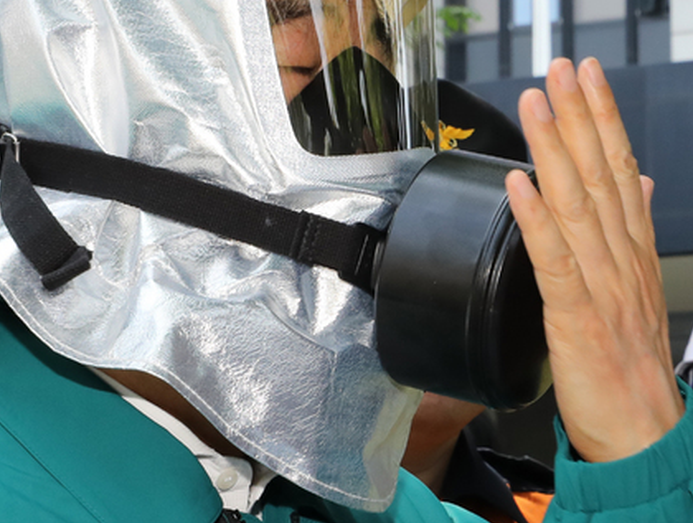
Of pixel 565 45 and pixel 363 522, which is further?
pixel 565 45

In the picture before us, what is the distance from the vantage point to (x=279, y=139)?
66.9 inches

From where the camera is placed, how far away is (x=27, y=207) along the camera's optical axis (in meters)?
1.64

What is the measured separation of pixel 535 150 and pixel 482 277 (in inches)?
7.0

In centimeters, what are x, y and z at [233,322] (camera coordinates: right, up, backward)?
(-12, -6, -162)

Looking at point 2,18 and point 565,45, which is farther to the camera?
point 565,45

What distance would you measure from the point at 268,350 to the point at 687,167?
7621 mm

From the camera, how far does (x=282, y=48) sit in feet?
5.74

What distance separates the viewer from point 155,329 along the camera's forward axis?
5.19 ft

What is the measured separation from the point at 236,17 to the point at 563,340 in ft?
1.67

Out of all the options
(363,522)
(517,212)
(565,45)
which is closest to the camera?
(517,212)

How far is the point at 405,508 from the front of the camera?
6.45ft

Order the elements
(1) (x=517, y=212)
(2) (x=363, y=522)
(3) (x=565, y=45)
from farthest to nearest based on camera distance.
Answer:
(3) (x=565, y=45) → (2) (x=363, y=522) → (1) (x=517, y=212)

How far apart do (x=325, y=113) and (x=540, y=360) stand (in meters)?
0.37

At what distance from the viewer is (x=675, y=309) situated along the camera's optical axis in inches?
424

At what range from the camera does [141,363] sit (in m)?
1.55

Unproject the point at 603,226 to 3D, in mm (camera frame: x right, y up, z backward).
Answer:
(259, 35, -1555)

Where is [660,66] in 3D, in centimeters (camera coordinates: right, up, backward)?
(183, 113, -897)

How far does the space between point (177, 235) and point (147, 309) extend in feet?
0.32

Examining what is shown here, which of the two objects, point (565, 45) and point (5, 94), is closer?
point (5, 94)

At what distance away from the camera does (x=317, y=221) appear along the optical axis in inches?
66.9

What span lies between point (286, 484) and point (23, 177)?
1.51 feet

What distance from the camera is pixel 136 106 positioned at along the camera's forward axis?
1.68 m
